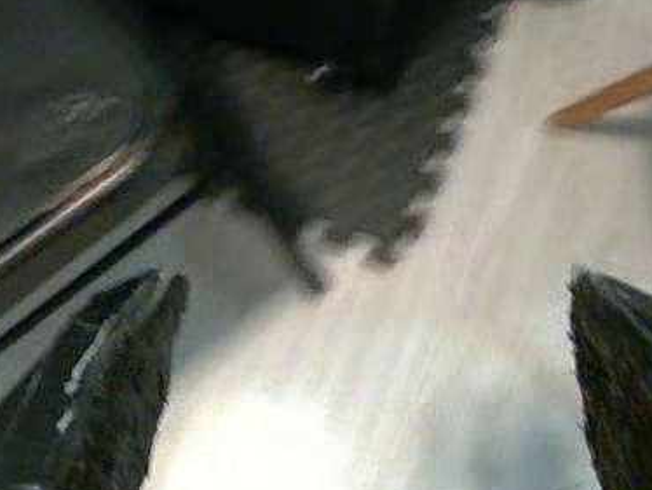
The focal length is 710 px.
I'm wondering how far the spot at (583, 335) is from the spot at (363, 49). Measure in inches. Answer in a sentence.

It's about 28.4 inches.

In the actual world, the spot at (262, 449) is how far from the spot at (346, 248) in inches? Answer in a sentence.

The distance is about 9.4 inches.

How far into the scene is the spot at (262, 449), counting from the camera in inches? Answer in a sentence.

The depth is 30.2 inches.

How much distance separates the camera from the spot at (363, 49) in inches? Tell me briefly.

Estimated at 31.2 inches.

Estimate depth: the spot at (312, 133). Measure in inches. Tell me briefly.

Roughly 34.0 inches.

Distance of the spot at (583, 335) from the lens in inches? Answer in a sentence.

The camera is 4.3 inches from the spot at (583, 335).

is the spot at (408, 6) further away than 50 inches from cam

No

